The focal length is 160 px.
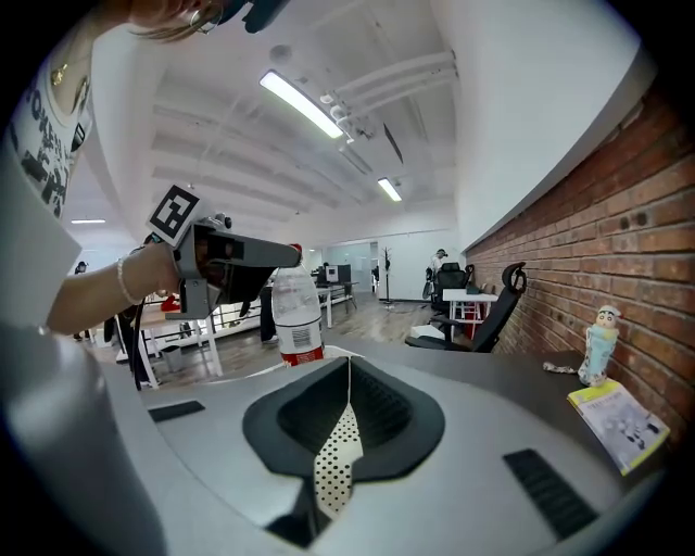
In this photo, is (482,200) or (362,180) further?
(362,180)

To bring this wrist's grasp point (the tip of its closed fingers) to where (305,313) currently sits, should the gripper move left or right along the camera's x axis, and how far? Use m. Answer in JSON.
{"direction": "left", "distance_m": 0.050}

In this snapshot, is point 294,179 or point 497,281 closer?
point 497,281

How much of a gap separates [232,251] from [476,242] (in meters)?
2.785

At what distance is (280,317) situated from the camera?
7.83 inches

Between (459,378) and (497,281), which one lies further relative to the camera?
(497,281)

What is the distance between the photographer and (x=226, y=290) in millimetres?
196

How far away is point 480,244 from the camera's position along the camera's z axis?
6.967ft

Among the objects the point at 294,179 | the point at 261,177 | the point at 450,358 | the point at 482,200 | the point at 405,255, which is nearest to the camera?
the point at 450,358

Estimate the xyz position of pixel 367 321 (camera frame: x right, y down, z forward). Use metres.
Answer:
(0.355, 0.952, 3.334)

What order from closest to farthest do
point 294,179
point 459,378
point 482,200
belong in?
point 459,378 < point 482,200 < point 294,179

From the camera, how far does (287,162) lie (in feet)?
9.630

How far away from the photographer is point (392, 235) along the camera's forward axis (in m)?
5.000

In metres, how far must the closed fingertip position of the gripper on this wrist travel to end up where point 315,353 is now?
0.110

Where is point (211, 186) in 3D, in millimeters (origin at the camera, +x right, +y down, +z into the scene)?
(-3721, -2412, 3262)

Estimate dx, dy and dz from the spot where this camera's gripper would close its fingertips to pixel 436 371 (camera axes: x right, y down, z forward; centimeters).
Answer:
(29.0, 26.4, 35.6)

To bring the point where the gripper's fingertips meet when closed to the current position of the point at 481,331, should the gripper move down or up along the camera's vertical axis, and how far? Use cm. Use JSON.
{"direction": "down", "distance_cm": 31.2}

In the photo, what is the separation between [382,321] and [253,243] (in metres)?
3.355

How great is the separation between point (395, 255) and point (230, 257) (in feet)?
16.735

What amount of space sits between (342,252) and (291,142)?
3.842m

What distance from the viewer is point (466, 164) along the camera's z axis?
1674 millimetres

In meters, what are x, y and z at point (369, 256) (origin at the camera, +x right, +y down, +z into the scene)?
(0.650, -0.663, 5.486)

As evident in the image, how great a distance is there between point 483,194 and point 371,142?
1560 millimetres

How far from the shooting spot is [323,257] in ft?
18.637

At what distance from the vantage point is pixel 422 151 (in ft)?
7.992

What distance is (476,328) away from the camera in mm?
1997

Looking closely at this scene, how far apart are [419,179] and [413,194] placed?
89.0cm
